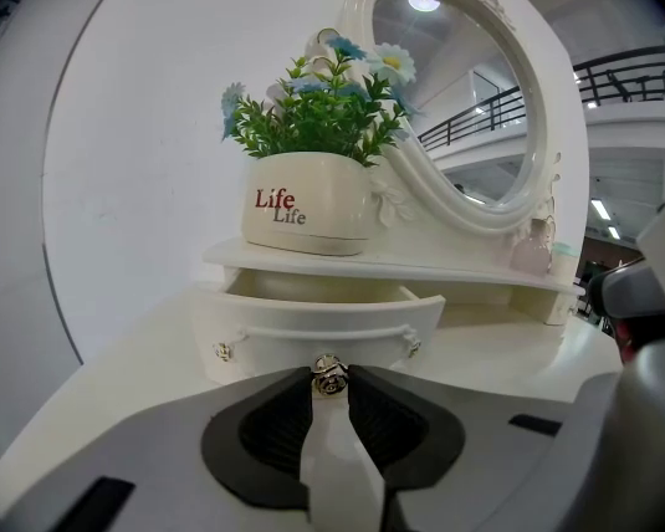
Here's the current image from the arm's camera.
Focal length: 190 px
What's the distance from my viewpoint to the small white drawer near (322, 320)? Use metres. Approximately 0.099 metres.
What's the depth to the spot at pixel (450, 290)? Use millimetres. Approximately 290 millimetres.
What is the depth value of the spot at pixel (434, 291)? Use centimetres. Approximately 28.1 centimetres.
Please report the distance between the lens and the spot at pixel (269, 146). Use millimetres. Approximately 143 millimetres.
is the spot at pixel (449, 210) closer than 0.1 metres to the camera Nope.
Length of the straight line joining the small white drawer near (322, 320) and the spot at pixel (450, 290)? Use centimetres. Approximately 28.4 centimetres.
